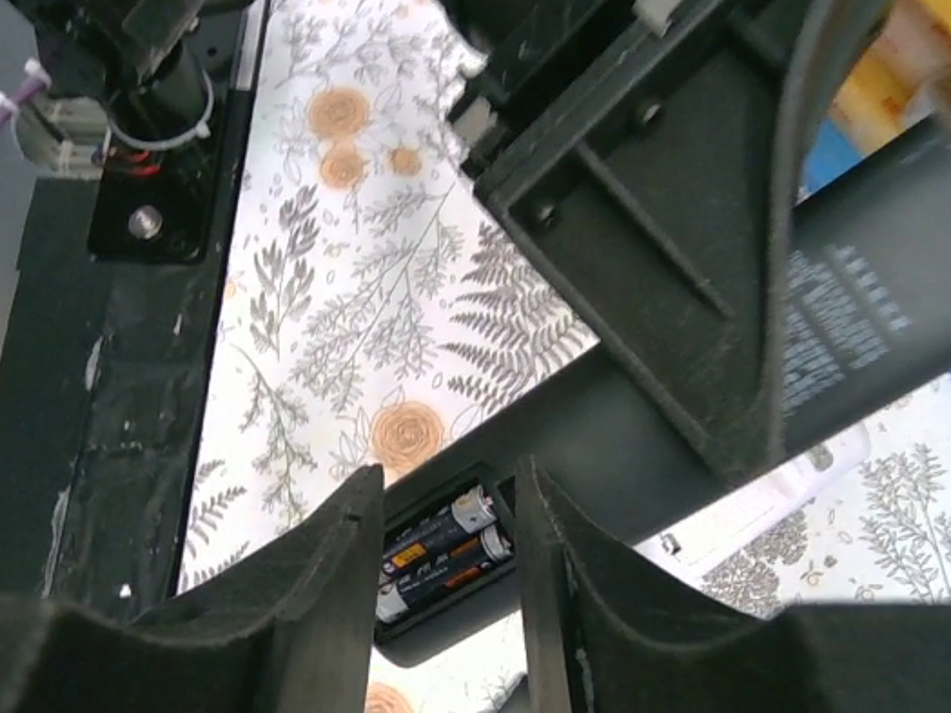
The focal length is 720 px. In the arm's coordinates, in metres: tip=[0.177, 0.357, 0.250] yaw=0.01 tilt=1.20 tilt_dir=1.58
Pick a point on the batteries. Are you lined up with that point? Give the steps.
Batteries: at (449, 559)
Spot straight below the gripper: (450, 504)
Offset right in the picture ≈ 0.000 m
Offset up in the picture ≈ -0.012 m
Picture right, in the arm's axes = (cos(yaw), sin(yaw)) = (cos(0.01), sin(0.01)) = (1.000, 0.010)
Picture up, in the arm's axes = (-sin(yaw), cos(yaw)) = (-0.010, 1.000)
Move = offset right × picture right + offset up × picture up = 0.000 × (1.000, 0.010) + (-0.012) × (-0.010, 1.000) = (0.000, -0.012) m
Target = tip + move = (0.177, 0.357) + (0.000, -0.012) = (0.177, 0.345) m
Distance to move = √(0.000² + (-0.012)²) = 0.012 m
Lined up (within 0.02 m)? 0.012 < 0.02, so yes
